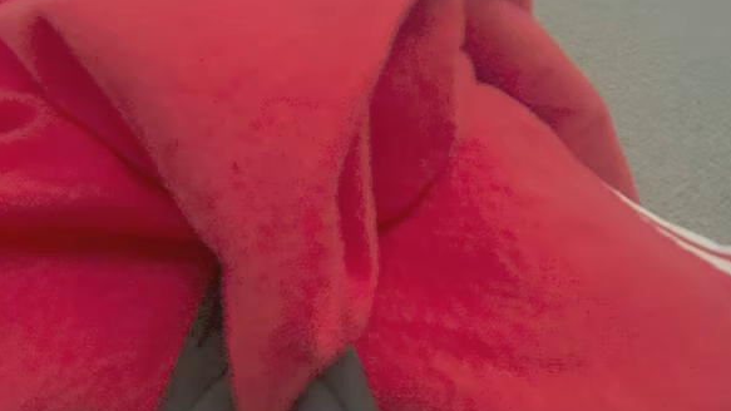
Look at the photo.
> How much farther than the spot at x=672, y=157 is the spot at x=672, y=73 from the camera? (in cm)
4.1 cm.
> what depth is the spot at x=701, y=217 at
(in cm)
21.6 cm.
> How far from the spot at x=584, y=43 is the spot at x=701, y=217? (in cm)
10.8 cm.
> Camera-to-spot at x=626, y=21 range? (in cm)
31.0 cm.
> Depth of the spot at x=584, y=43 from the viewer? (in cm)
29.2 cm.
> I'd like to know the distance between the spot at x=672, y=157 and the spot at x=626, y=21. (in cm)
10.1 cm.
